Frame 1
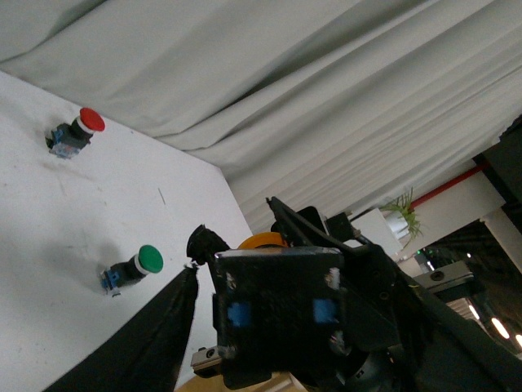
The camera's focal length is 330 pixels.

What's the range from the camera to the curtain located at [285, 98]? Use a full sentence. The range from the camera to the curtain located at [285, 98] is 0.804 m.
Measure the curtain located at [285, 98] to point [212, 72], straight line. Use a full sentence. The distance separating the curtain located at [285, 98] and point [212, 72] is roughly 0.250 m.
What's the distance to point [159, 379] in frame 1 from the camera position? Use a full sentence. Seen from the camera, point [159, 379] in frame 1 lies at a depth of 0.074 m.
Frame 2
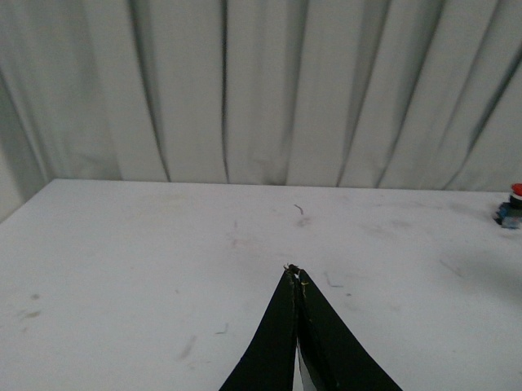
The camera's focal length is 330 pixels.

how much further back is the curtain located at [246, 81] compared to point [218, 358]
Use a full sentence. Behind point [218, 358], at a greater camera distance, sits the curtain located at [246, 81], by 0.183 m.
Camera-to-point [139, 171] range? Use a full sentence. From the viewpoint of this photo, point [139, 171] is 0.657 m away.
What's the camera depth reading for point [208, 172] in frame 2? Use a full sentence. From the lens, point [208, 172] in frame 2 is about 0.661 m away.
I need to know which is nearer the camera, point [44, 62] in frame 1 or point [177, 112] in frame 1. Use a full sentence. Out of point [44, 62] in frame 1 and point [177, 112] in frame 1, closest to the camera is point [44, 62] in frame 1.
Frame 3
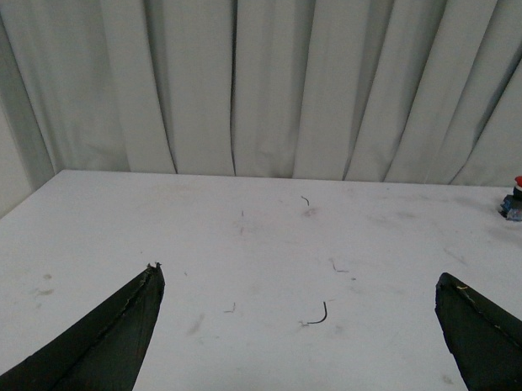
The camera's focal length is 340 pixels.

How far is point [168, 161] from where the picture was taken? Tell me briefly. In camera coordinates, point [168, 161] has a depth of 0.687 m.
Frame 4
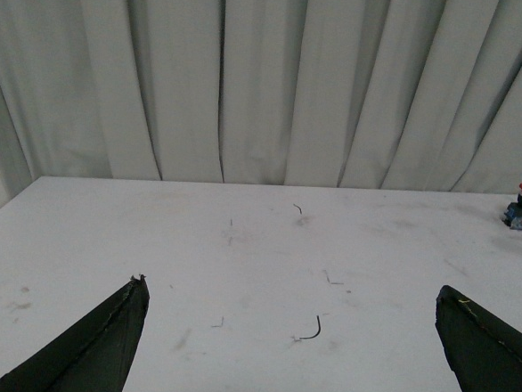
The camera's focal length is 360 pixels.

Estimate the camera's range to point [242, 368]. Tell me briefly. The image puts point [242, 368] at a depth of 0.356 m.
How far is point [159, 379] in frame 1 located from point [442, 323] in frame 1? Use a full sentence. The Euclidean distance from point [159, 379] in frame 1 to point [442, 323] in frame 1 measures 0.067 m.
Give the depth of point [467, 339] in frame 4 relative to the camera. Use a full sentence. The distance from the camera to point [467, 339] in frame 4 is 0.086 m.
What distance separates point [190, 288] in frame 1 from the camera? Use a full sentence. The distance from the camera to point [190, 288] in frame 1 comes out to 0.090 m.
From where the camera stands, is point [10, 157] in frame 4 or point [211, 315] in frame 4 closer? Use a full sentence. Depth-wise, of point [10, 157] in frame 4 and point [211, 315] in frame 4, the nearer is point [211, 315] in frame 4.
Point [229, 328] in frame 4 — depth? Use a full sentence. Seen from the camera, point [229, 328] in frame 4 lies at a depth of 0.401 m.
